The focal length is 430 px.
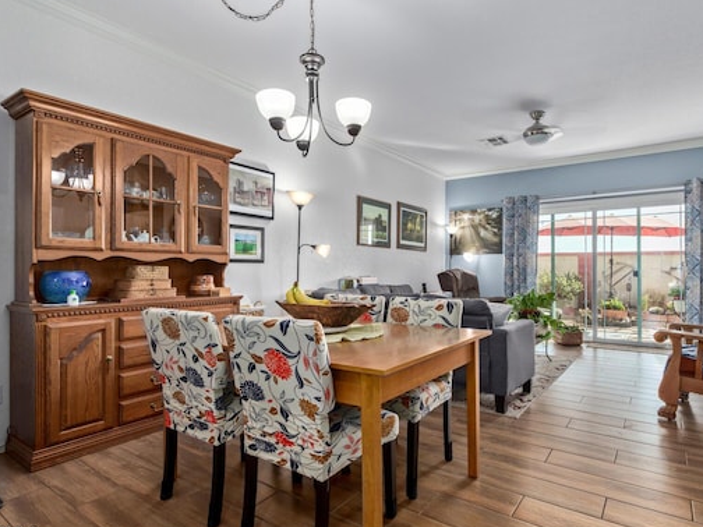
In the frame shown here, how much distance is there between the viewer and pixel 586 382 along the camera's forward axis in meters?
3.97

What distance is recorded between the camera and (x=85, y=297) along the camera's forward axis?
2804mm

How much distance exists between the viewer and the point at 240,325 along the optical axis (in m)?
1.62

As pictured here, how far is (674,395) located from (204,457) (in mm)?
3202

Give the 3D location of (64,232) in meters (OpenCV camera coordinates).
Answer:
(-1.66, -0.18, 2.65)

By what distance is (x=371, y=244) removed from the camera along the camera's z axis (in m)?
5.63

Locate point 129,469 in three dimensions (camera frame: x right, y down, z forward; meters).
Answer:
(-1.19, 1.11, 2.44)

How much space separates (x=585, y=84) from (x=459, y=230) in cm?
380

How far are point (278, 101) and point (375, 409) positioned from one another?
5.27ft

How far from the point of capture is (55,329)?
250 centimetres

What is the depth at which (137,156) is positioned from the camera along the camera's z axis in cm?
294

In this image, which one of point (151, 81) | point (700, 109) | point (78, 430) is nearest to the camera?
point (78, 430)

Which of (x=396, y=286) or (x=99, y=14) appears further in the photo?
(x=396, y=286)

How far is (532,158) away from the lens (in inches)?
247

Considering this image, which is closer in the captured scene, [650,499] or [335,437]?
[335,437]

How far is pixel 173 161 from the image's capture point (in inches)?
123

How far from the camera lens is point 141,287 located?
9.64 ft

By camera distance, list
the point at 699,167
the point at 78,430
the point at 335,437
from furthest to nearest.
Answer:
the point at 699,167
the point at 78,430
the point at 335,437

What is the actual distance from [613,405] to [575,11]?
2923mm

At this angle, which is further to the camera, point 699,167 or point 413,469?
point 699,167

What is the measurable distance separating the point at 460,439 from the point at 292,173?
9.89 ft

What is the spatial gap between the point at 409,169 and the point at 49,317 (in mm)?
5029

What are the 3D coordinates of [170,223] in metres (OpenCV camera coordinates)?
(-1.26, -0.28, 3.14)
